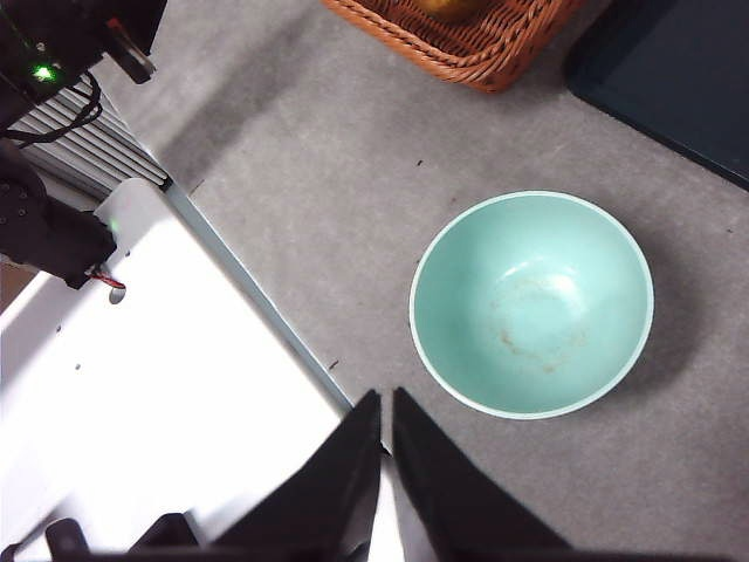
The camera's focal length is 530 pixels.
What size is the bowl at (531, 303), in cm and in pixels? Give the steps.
Physical size ≈ 12.1 cm
Edge pixels: (410, 305), (653, 305)
Size in pixels = 653 - 410 = 243 px
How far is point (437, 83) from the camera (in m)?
0.403
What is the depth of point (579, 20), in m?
0.371
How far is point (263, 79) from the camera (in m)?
0.483
